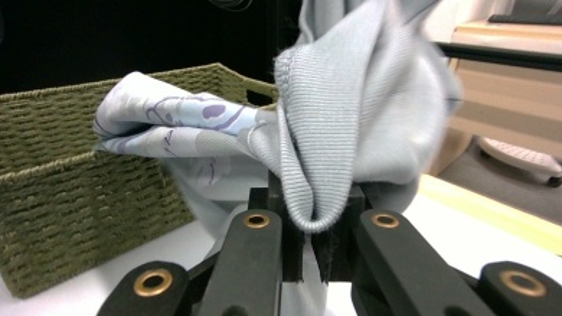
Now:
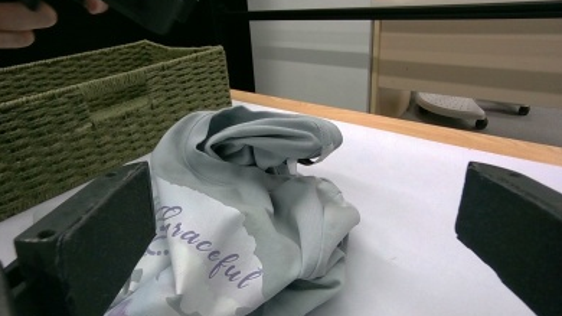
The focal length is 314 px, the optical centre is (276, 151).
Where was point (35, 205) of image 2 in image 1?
[84, 272]
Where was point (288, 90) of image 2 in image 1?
hidden
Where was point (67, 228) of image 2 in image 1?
on the gripper
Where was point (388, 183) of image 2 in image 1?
out of view
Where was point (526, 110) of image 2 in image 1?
out of view
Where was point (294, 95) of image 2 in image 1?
hidden
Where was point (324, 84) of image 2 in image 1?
hidden
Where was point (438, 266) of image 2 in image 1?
out of view
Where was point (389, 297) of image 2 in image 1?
out of view
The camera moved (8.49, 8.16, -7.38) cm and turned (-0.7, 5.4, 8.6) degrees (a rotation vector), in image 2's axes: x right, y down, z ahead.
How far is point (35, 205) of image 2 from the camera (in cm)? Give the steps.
Match in image 1: (84, 272)
Lens distortion: small
Without the rotation = (84, 272) rotated by (0.7, -5.4, -8.6) degrees = (64, 306)
Parallax in y = 306 - 205 = 101 px
Pixels from centre = 306 - 151 = 155 px
Depth = (focal length * move down - pixels from centre * move ahead) / parallax = (314 * 8.16 - 155 * (-7.38)) / 101 = (2562.24 - (-1143.9)) / 101 = 3706.14 / 101 = 36.7 cm
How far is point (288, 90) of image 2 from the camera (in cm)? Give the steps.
Match in image 1: hidden, so can't triangulate
Depth ~ 176.9 cm
